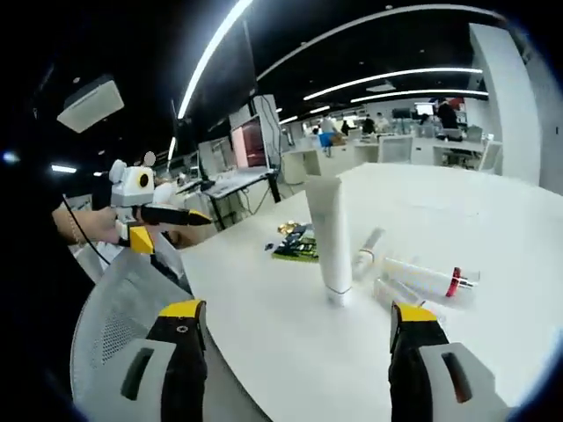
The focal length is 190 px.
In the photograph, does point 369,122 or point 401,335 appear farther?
point 369,122

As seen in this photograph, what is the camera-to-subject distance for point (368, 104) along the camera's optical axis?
15.133ft

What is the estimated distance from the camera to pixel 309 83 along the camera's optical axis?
4.08 meters

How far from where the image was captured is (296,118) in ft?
16.50

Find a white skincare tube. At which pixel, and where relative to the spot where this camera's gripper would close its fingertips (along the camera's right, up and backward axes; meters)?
[332,237], offset (0.033, 0.035, -0.071)

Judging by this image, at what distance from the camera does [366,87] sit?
4280 millimetres

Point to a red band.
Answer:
(454, 282)

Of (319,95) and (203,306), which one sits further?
(319,95)

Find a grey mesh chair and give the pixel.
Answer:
(110, 330)

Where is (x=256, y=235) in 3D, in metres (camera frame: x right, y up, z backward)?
(-0.107, -0.048, -0.539)

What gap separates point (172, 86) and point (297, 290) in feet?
12.15

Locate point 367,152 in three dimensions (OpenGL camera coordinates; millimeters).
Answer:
(1102, 983, -2458)

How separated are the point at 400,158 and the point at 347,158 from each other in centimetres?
104.1

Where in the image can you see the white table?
(493,202)

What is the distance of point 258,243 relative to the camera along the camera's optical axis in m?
0.48

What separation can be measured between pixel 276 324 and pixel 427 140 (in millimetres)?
3228

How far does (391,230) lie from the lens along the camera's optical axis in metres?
0.39

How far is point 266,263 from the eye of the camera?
0.40 meters

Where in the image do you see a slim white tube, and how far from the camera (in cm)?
[369, 242], 32.7 cm

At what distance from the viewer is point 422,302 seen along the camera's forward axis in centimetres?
17.4

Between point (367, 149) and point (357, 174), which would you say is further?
point (367, 149)
